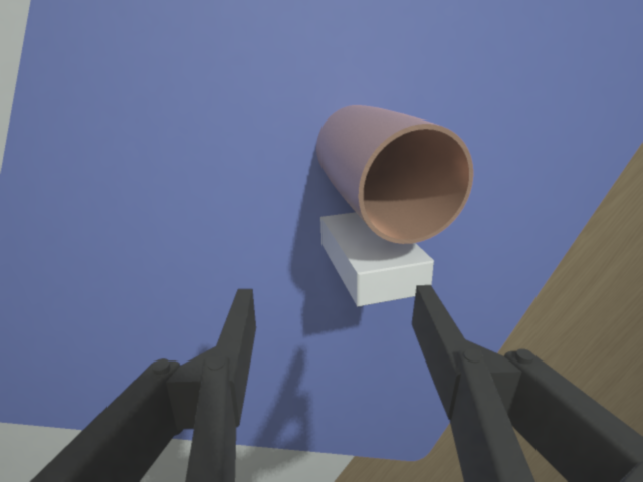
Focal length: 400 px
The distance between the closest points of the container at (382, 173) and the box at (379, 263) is 1.8 cm.
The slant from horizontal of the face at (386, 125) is 90 deg.
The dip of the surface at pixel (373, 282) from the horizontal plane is 0 deg.
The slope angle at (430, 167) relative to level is 89 deg.
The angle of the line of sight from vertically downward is 29 deg.
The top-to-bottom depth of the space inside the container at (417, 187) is 8.9 cm.
